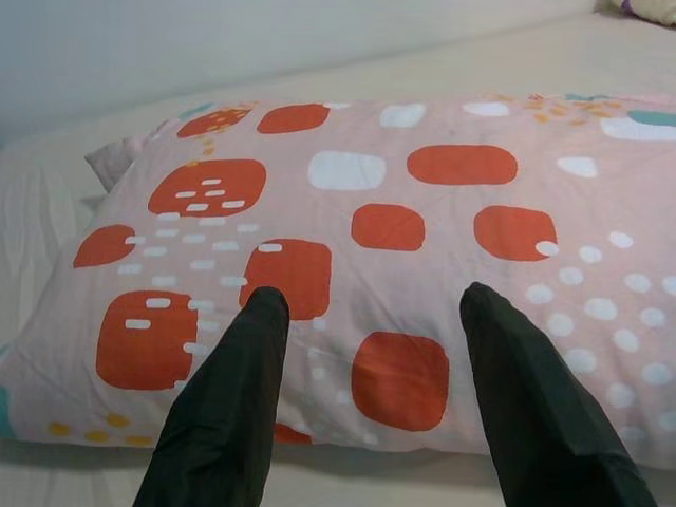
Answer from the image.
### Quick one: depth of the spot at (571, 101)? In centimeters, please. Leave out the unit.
36.9

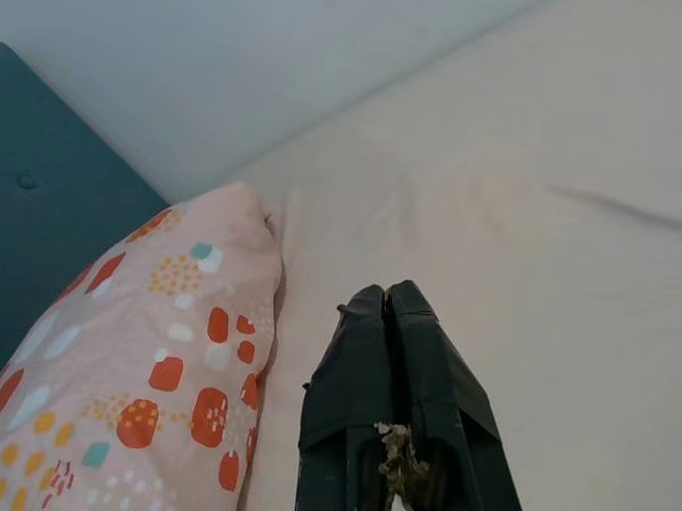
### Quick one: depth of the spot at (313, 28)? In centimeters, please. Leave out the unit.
77.4

